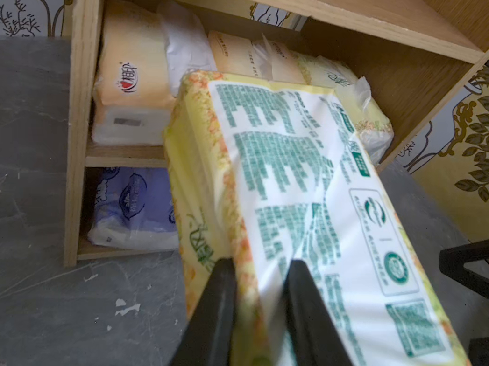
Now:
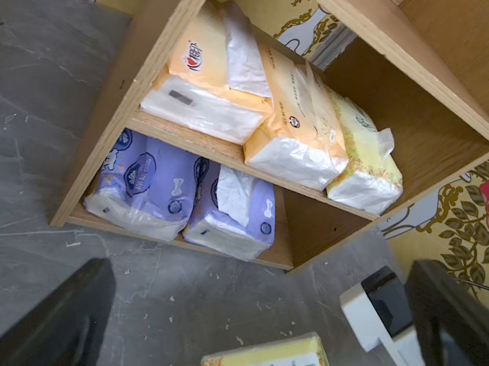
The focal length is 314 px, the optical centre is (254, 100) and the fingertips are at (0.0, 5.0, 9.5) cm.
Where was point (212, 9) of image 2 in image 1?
[148, 17]
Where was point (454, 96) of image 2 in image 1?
[406, 31]
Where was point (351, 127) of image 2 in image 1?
[324, 88]
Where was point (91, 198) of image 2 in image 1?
[92, 233]
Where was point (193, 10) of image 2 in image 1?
[90, 42]
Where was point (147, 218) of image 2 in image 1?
[149, 236]
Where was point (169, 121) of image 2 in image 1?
[128, 146]
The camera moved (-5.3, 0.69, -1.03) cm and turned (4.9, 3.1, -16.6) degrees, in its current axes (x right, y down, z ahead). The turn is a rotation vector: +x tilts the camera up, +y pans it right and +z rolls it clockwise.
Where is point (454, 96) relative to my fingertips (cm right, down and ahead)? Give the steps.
In image 1: (406, 31)
Lens distortion: small
With the camera's turn undone = (406, 31) rotated by (-4.9, -3.1, 16.6) degrees = (394, 102)
Shift in x = 394 - 454 = -60 px
Pixels from centre = 394 - 254 = 140 px
Depth = (focal length * move right - pixels from centre * move ahead) / shift = (314 * (-5.3) - 140 * (-1.03)) / (-60) = (-1664.2 - (-144.2)) / (-60) = -1520 / (-60) = 25.3 cm
Right of the camera = (x - centre x) * depth / focal length = (454 - 254) * 25.3 / 314 = 16.1 cm
Down from the camera = (y - centre y) * depth / focal length = (96 - 100) * 25.3 / 314 = -0.3 cm
From the fingertips = (right, down, depth) - fingertips = (16.1, -0.3, 25.3) - (0.0, 5.0, 9.5) = (16.1, -5.3, 15.8) cm
Between the fingers? no
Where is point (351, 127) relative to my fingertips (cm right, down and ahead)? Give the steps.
In image 1: (324, 88)
Lens distortion: small
With the camera's turn undone = (324, 88) rotated by (-4.9, -3.1, 16.6) degrees = (303, 132)
Shift in x = 303 - 351 = -48 px
Pixels from centre = 303 - 254 = 49 px
Depth = (focal length * move right - pixels from centre * move ahead) / shift = (314 * (-5.3) - 49 * (-1.03)) / (-48) = (-1664.2 - (-50.47)) / (-48) = -1613.73 / (-48) = 33.6 cm
Right of the camera = (x - centre x) * depth / focal length = (351 - 254) * 33.6 / 314 = 10.4 cm
Down from the camera = (y - centre y) * depth / focal length = (127 - 100) * 33.6 / 314 = 2.9 cm
From the fingertips = (right, down, depth) - fingertips = (10.4, 2.9, 33.6) - (0.0, 5.0, 9.5) = (10.4, -2.1, 24.1) cm
Between the fingers? no
